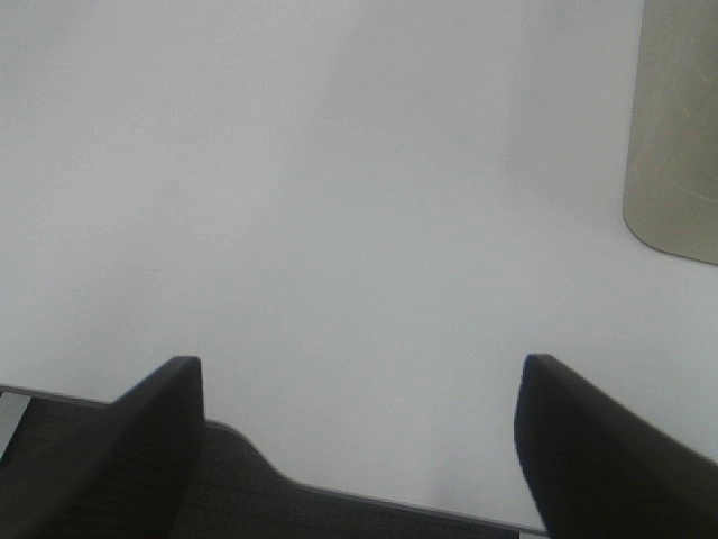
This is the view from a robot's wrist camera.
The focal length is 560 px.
Operator: Which way should I jog the tool to line it up with the beige container at (671, 171), left or right? Reply in plain English.
Robot: right
Operator: Looking down the gripper's axis, how far ahead of the tips is the beige container at (671, 171)? Round it. Reply in plain English.
Robot: 0.23 m ahead.
